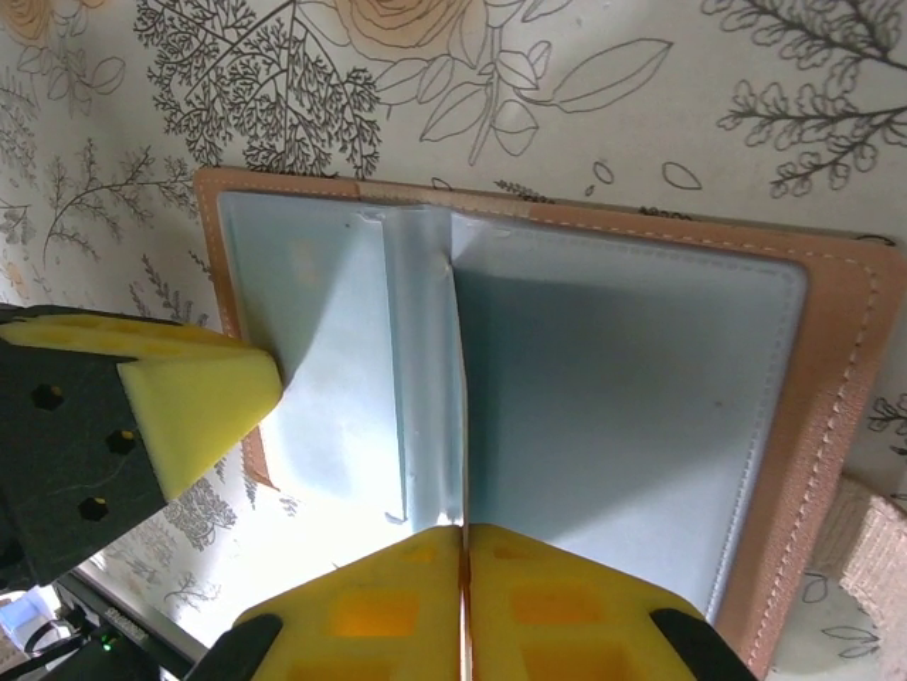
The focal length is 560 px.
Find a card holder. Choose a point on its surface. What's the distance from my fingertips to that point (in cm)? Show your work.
Where the fingertips would meet: at (464, 551), depth ≈ 9.3 cm
Card holder: at (656, 376), depth ≈ 10.3 cm
Forward = object depth - fingertip depth = 10.3 - 9.3 = 1.0 cm
Right of the fingertips ≈ 3.6 cm
Down from the fingertips ≈ -2.9 cm
Total distance = √(forward² + right² + down²) = √(1.0² + 3.6² + (-2.9)²) = 4.7 cm
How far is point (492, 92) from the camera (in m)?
0.10
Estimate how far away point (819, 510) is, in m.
0.09
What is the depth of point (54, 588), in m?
0.43
